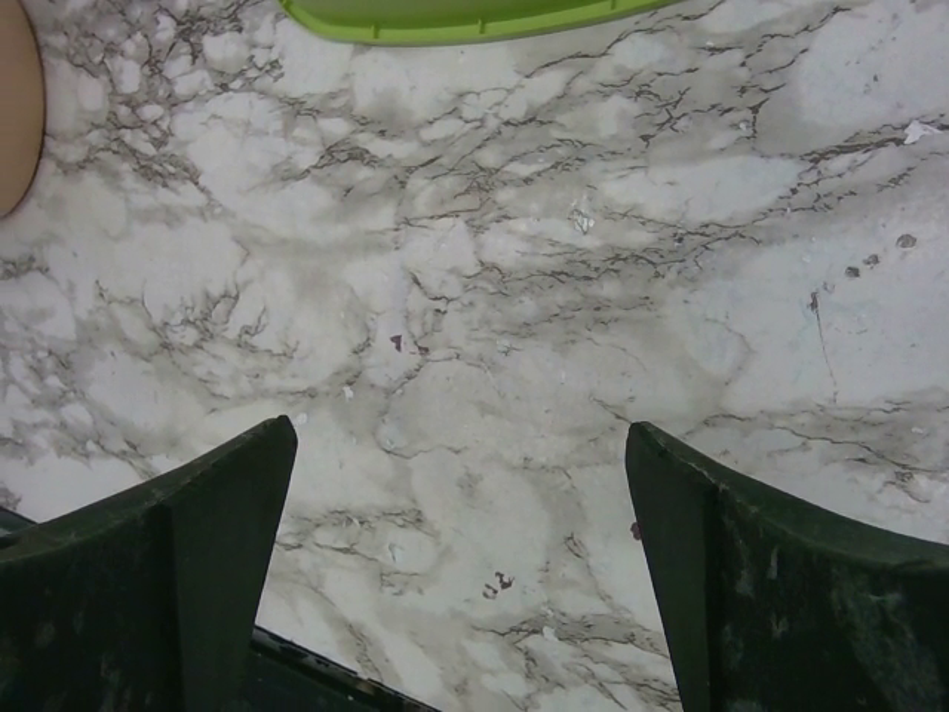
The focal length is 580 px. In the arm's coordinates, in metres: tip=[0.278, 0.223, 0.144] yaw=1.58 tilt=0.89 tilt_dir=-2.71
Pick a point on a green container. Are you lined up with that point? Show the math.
Green container: pixel (498, 22)
Where the gripper would land if it went straight down: (599, 379)
Error right in the image ≈ -0.043 m
Error up in the image ≈ 0.161 m
Image right, in the arm's axes = (cos(yaw), sin(yaw)) = (cos(1.58), sin(1.58)) = (-0.009, 1.000)
Image up, in the arm's axes = (-sin(yaw), cos(yaw)) = (-1.000, -0.009)
Move = error right × image right + error up × image up = -0.043 × (-0.009, 1.000) + 0.161 × (-1.000, -0.009) = (-0.161, -0.044) m
Goal = tip + move = (0.278, 0.223) + (-0.161, -0.044) = (0.117, 0.179) m
Length of the move = √((-0.161)² + (-0.044)²) = 0.167 m
Lined up (within 0.02 m)? 0.167 ≥ 0.02, so no
